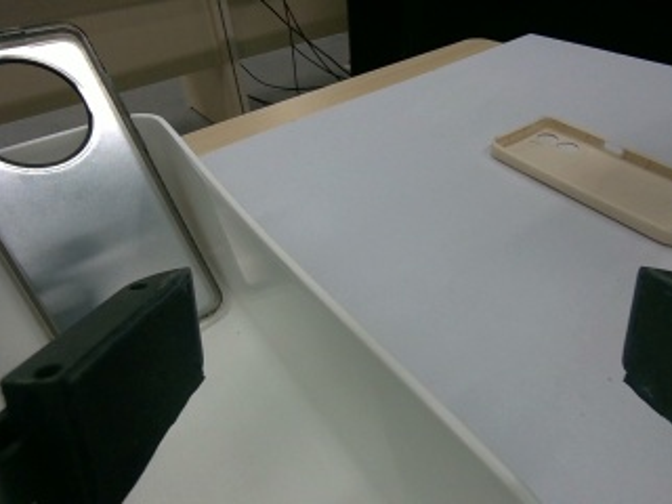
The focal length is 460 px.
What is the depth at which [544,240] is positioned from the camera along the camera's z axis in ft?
0.95

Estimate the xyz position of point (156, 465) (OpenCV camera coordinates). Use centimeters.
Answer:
(-7.6, 9.1, 20.0)

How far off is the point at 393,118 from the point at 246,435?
0.34m

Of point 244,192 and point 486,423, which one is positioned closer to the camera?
point 486,423

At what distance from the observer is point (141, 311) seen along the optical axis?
77mm

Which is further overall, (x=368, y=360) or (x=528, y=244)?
(x=528, y=244)

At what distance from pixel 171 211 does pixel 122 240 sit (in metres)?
0.03

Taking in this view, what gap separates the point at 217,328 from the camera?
0.840ft

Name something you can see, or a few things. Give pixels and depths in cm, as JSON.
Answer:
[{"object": "silver phone-back plate", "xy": [59, 177], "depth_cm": 23.5}]

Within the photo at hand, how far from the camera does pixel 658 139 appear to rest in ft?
1.22

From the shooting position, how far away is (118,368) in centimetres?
7.0

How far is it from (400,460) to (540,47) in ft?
1.96

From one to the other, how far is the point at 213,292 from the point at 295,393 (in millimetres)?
80

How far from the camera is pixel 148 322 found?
77 millimetres

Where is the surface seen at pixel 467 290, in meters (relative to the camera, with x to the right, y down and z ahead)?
(0.078, 0.023, 0.262)

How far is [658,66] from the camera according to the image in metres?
0.49

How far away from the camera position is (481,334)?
9.32 inches

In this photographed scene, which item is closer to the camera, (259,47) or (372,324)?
(372,324)
